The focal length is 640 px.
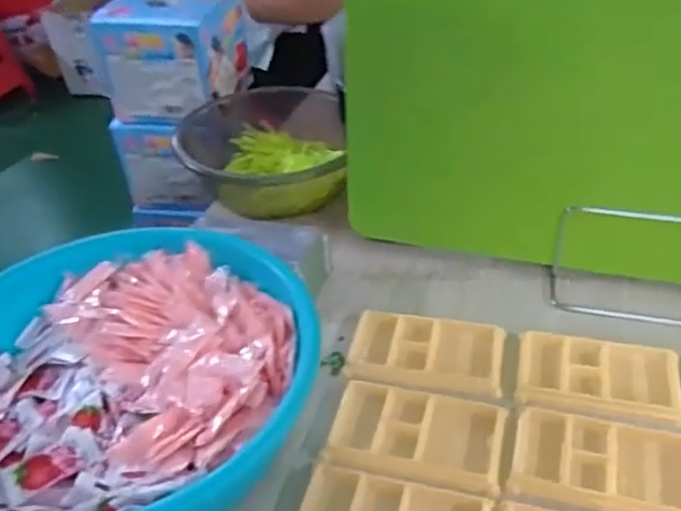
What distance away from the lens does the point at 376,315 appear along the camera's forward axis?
1.973 feet

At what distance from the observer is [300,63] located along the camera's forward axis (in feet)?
4.04

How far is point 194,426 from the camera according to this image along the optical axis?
436 mm

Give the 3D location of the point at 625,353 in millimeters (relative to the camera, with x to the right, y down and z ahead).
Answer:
(255, 87, 551)

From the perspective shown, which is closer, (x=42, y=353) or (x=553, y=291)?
(x=42, y=353)

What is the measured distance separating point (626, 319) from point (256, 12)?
30.58 inches

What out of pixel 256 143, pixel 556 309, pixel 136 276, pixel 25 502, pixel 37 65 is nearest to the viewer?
pixel 25 502

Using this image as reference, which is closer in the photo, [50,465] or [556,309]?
[50,465]

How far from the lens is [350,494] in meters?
0.46

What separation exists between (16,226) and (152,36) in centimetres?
152.3

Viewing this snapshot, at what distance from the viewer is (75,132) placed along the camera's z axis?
255.2 cm

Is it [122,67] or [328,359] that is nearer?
[328,359]

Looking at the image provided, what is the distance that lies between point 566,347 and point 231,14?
2.122ft

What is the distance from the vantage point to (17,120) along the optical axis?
235.9 centimetres

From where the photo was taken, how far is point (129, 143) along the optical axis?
0.91m

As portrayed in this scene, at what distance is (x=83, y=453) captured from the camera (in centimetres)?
44.3

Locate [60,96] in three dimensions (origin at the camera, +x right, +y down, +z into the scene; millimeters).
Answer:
(-1009, -572, 2471)

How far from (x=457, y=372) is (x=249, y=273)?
19.7 cm

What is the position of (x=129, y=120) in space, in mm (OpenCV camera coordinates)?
(-282, -181, 907)

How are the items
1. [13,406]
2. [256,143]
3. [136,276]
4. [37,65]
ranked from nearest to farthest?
[13,406], [136,276], [256,143], [37,65]

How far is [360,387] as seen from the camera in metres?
0.54

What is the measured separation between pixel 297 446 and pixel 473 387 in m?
0.15

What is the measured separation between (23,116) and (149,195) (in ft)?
5.51
